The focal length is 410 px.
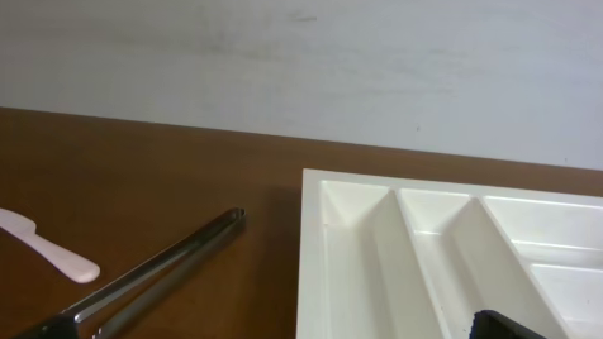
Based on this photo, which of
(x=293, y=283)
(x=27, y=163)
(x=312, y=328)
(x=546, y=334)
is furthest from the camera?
(x=27, y=163)

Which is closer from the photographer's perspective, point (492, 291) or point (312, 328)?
point (312, 328)

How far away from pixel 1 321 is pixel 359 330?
26.4 cm

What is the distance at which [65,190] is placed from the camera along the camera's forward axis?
0.438 m

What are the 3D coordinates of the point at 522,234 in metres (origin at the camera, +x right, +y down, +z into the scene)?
(0.227, 0.068, 0.431)

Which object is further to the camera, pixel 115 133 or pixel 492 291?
pixel 115 133

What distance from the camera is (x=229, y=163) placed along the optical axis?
53.1cm

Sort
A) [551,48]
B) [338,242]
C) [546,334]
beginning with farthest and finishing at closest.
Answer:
1. [551,48]
2. [338,242]
3. [546,334]

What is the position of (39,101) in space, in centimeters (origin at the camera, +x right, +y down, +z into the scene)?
(-40.9, -10.6, 62.2)

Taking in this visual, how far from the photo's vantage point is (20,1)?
22.17 inches

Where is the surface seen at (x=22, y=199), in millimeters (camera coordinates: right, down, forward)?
(-296, 31, 415)

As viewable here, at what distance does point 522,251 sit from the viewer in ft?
1.386

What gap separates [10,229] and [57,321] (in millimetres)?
362

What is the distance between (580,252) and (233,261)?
353 millimetres

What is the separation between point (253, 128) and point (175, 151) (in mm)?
129

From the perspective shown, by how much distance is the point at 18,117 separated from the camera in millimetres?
599

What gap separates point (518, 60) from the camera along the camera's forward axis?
1.854ft

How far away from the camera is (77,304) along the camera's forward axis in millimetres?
298

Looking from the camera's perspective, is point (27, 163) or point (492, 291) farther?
point (27, 163)

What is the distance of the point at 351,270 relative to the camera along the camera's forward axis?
0.379 metres

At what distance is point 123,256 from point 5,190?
0.186 metres

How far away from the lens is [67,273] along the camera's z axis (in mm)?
326

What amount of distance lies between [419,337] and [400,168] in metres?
0.305
